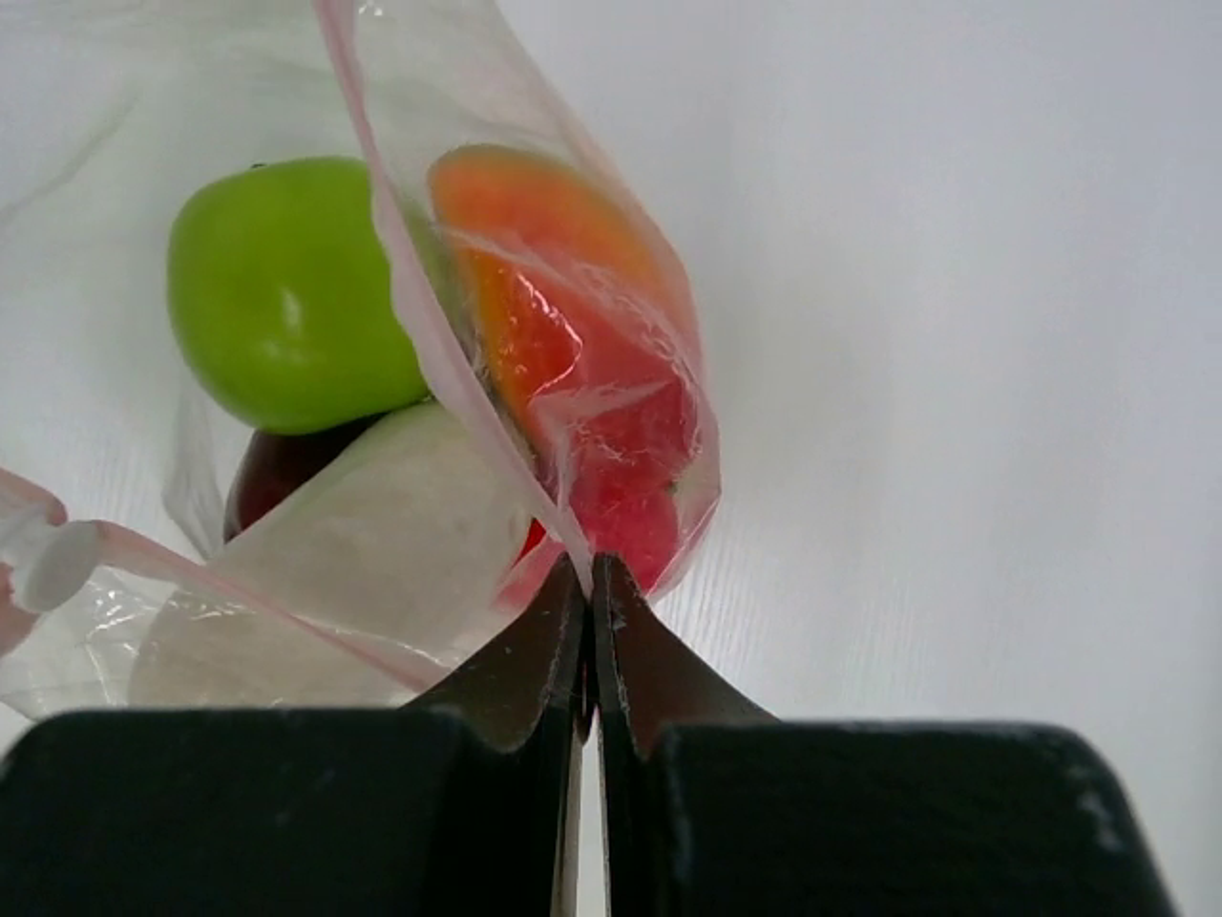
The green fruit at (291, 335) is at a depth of 195 millimeters.
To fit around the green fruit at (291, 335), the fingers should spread 62 millimeters.
